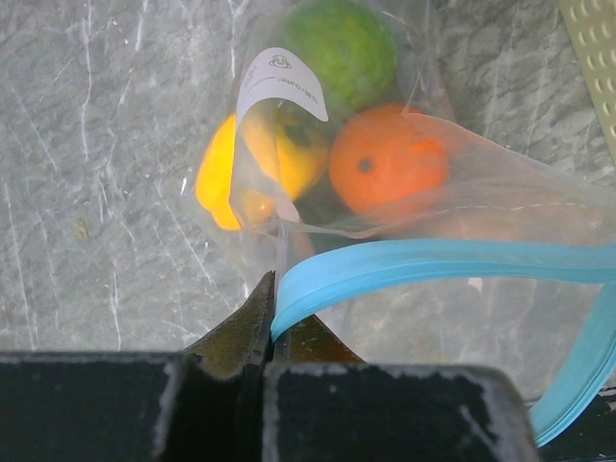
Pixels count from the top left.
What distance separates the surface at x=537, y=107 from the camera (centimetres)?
28.0 cm.
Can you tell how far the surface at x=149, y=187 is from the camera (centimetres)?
35.0 cm.
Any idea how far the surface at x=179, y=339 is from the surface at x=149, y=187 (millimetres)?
145 mm.
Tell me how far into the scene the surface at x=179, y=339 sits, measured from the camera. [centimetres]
38.8 cm.
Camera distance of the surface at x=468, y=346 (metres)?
0.336 m.
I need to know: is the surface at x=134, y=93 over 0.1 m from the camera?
Yes.
